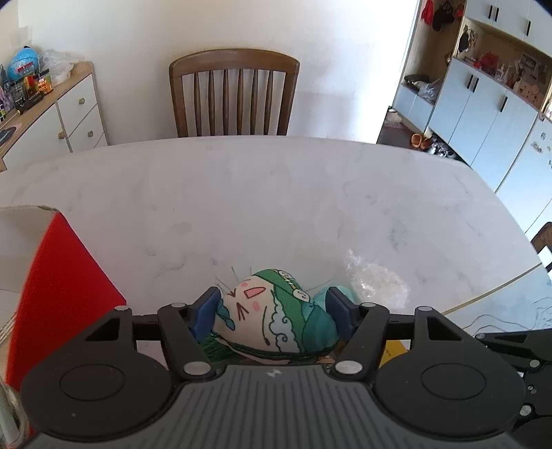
(1) Distance between point (384, 194) and point (155, 70) please
Give it in m.
Solution: 0.914 m
(2) Determine the distance from point (474, 160) to point (410, 161). Give it in m.
Solution: 1.960 m
(3) Please determine how far apart point (457, 204) and point (343, 391) are. Give it in m.
Solution: 0.392 m
(4) what is distance of point (457, 204) to the camera
Give it in m.
Solution: 0.325 m
(5) I need to know: is point (410, 161) nearer the camera than point (384, 194) is?
Solution: no
(6) From this vantage point, how far off is point (155, 70)? Give it in m.
Solution: 0.754 m
(7) What's the depth of point (343, 391) in this frame? Give it in m.
Solution: 0.051 m
